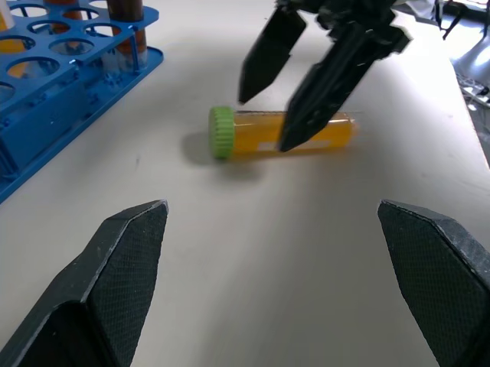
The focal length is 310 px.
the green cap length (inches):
1.3
